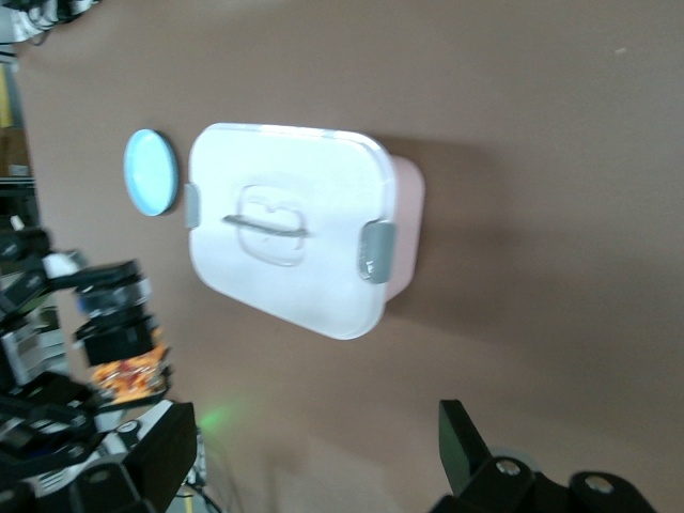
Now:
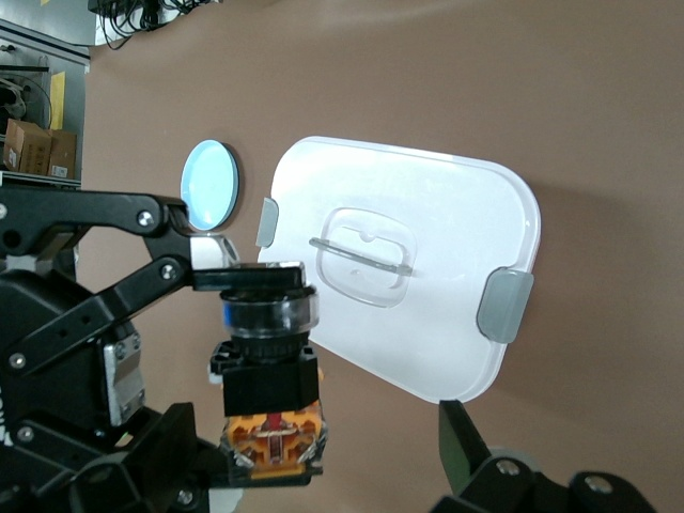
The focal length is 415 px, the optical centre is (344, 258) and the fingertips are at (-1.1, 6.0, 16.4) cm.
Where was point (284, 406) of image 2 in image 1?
[128, 355]
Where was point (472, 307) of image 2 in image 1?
[354, 257]
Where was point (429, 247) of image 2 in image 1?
[316, 211]
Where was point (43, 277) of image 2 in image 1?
out of view
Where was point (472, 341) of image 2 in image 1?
[359, 285]
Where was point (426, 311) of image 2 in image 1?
[323, 265]
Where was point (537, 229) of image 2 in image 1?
[395, 185]
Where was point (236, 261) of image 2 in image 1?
[84, 267]
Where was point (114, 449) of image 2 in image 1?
[27, 398]
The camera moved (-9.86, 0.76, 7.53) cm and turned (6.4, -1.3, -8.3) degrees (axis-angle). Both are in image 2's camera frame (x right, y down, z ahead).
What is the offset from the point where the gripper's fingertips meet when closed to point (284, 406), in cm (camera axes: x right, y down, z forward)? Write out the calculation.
Match in image 1: (128, 355)
Lens distortion: small
Corrected for the turn = (128, 355) rotated by (-6.4, 1.3, 8.3) degrees = (119, 371)
Parallax in x = 119 - 284 = -165 px
Pixels from centre = 119 - 344 = -225 px
Depth = (focal length × move right - pixels from centre × move ahead) / parallax = (415 × (-9.86) - (-225) × 7.53) / (-165) = (-4091.9 - (-1694.25)) / (-165) = -2397.65 / (-165) = 14.5 cm
Right of the camera = (x - centre x) × depth / focal length = (284 - 344) × 14.5 / 415 = -2.1 cm
Down from the camera = (y - centre y) × depth / focal length = (406 - 258) × 14.5 / 415 = 5.2 cm
Offset = (right, down, depth) - fingertips = (-2.1, 5.2, 14.5) - (-1.1, 6.0, 16.4) = (-1.0, -0.8, -1.9) cm
Between the fingers? yes
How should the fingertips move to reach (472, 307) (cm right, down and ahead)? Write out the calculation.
Match in image 1: (354, 257)
Lens distortion: small
Corrected for the turn = (354, 257) rotated by (-6.4, 1.3, 8.3) degrees = (360, 306)
Parallax in x = 360 - 472 = -112 px
Pixels from centre = 360 - 344 = 16 px
Depth = (focal length × move right - pixels from centre × move ahead) / parallax = (415 × (-9.86) - 16 × 7.53) / (-112) = (-4091.9 - 120.48) / (-112) = -4212.38 / (-112) = 37.6 cm
Right of the camera = (x - centre x) × depth / focal length = (472 - 344) × 37.6 / 415 = 11.6 cm
Down from the camera = (y - centre y) × depth / focal length = (307 - 258) × 37.6 / 415 = 4.4 cm
Offset = (right, down, depth) - fingertips = (11.6, 4.4, 37.6) - (-1.1, 6.0, 16.4) = (12.7, -1.6, 21.2) cm
Between the fingers? no
